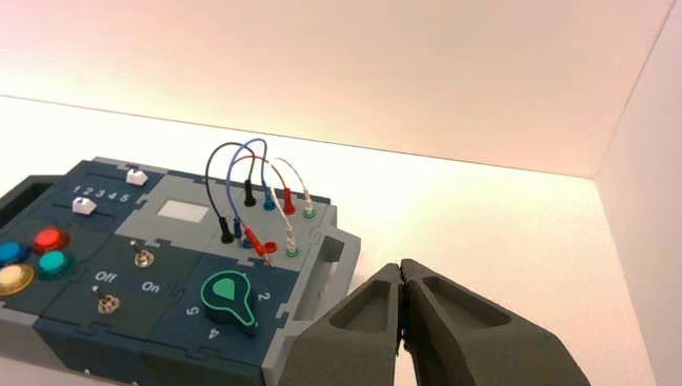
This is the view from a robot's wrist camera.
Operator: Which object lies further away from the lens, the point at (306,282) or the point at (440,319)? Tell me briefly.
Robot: Farther: the point at (306,282)
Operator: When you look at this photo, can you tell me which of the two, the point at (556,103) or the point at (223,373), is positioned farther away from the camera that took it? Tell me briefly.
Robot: Probably the point at (556,103).
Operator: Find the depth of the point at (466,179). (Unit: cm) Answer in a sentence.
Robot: I'd estimate 66.4 cm.
